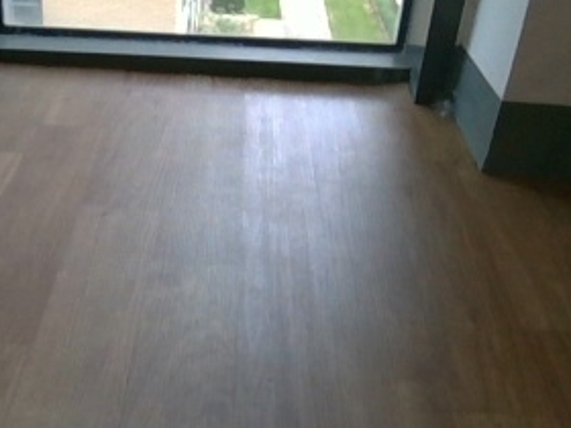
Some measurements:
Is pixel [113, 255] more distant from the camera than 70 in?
No.
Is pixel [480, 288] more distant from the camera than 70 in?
No.
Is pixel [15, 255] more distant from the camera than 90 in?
No.
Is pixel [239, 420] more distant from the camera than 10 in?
Yes.
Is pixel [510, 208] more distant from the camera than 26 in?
Yes.
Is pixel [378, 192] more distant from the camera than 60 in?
No.
